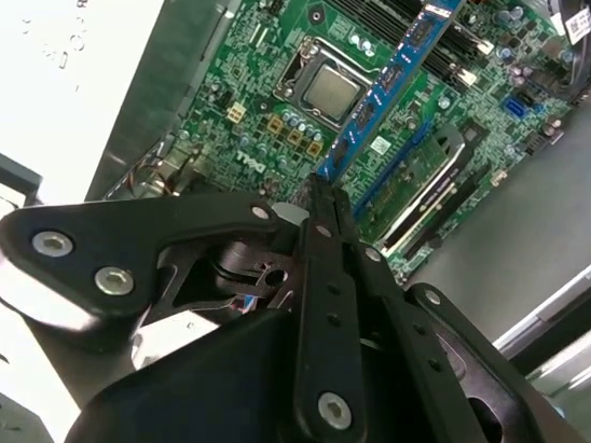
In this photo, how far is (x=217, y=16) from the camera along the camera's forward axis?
298 mm

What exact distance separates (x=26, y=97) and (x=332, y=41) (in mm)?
201

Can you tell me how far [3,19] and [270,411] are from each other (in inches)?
7.96

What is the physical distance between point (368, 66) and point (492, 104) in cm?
9.7

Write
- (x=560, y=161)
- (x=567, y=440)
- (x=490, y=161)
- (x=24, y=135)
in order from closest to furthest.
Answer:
1. (x=567, y=440)
2. (x=24, y=135)
3. (x=560, y=161)
4. (x=490, y=161)

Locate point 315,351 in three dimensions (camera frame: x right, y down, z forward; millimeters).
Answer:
(4, 23, 75)

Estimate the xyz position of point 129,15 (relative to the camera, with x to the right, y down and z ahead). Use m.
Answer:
(-0.069, -0.086, 0.177)

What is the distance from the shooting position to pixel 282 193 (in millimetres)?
370

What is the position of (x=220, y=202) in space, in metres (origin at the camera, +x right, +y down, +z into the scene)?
(-0.020, -0.005, 0.113)

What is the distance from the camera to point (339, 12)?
0.982 feet

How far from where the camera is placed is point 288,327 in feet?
0.288

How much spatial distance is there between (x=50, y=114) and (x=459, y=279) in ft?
0.955

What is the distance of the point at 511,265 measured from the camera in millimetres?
280

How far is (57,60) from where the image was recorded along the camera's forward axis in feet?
0.618

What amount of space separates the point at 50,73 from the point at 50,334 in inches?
6.39

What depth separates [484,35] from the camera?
0.982 ft

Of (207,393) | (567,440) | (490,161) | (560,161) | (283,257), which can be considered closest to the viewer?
(207,393)

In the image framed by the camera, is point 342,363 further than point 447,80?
No

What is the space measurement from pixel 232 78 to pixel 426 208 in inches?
6.82

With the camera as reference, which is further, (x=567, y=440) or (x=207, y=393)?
(x=567, y=440)

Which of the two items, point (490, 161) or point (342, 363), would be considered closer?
point (342, 363)

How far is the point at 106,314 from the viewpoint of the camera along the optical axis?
6.8 cm

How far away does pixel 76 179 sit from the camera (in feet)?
0.711
